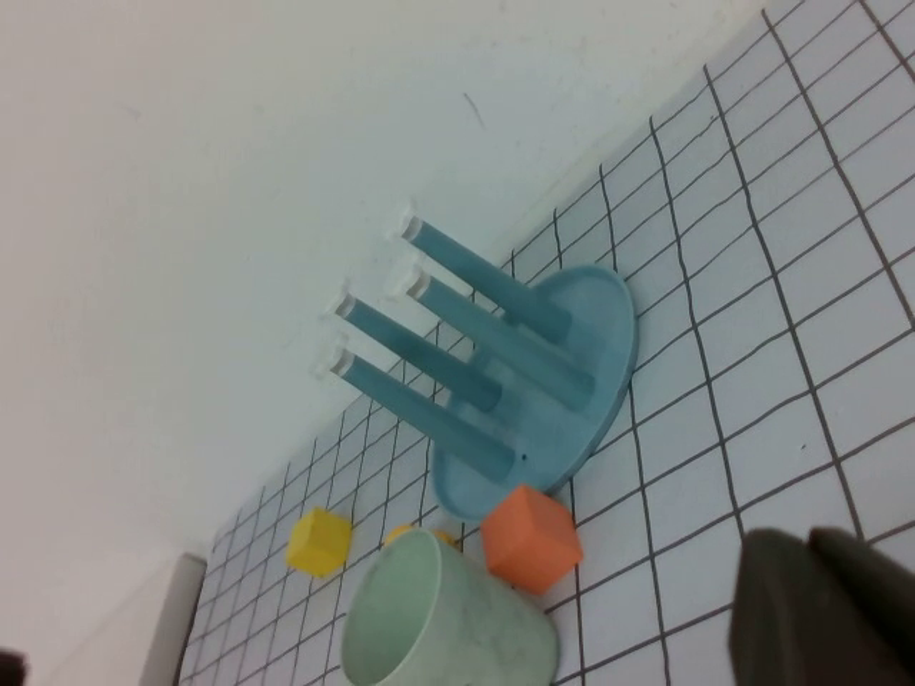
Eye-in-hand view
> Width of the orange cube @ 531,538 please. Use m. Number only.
0.047
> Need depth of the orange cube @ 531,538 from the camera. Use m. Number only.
0.407
